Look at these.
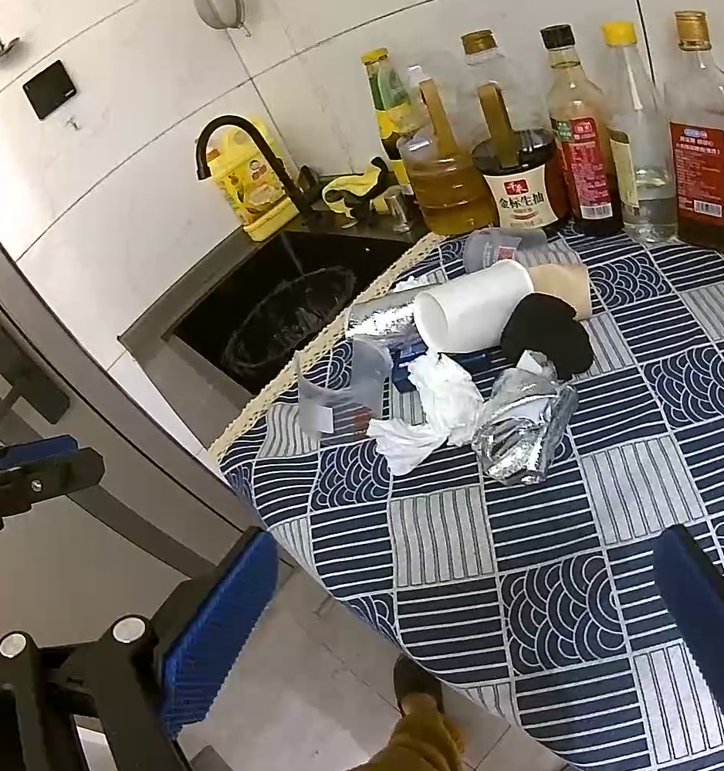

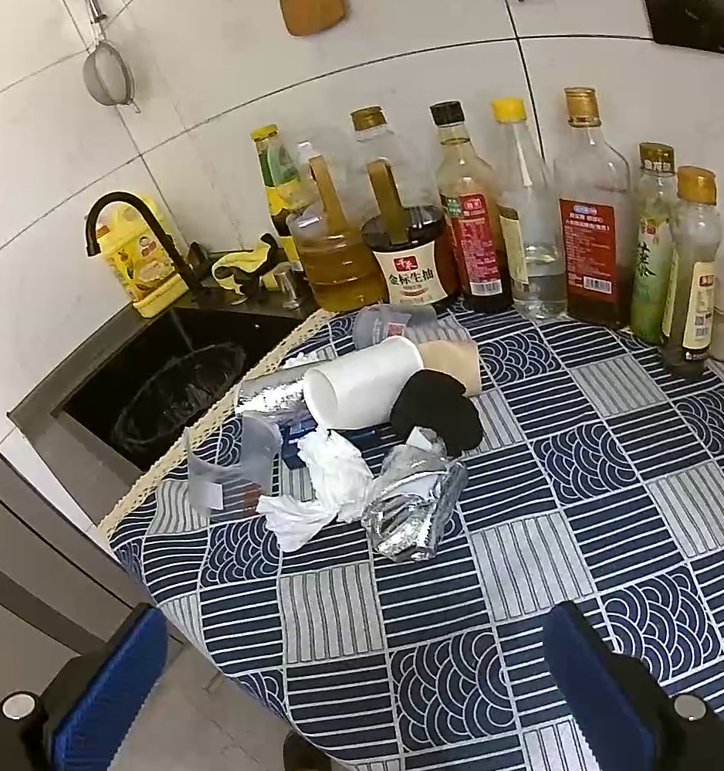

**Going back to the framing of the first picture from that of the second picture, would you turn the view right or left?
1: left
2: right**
1

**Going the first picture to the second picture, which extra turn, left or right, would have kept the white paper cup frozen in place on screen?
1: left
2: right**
1

